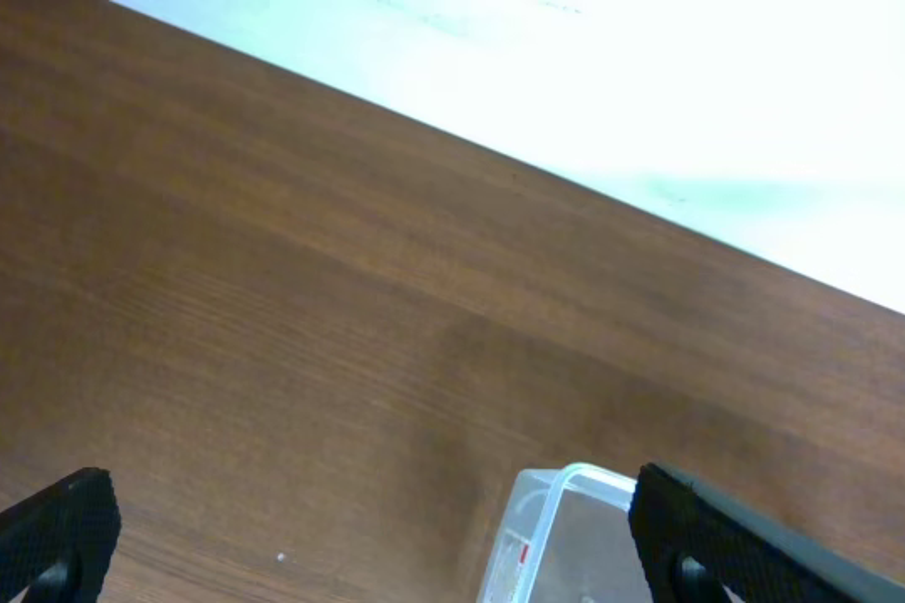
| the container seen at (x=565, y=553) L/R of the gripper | Right |
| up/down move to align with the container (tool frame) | 12 inches down |
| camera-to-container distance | 17 inches |
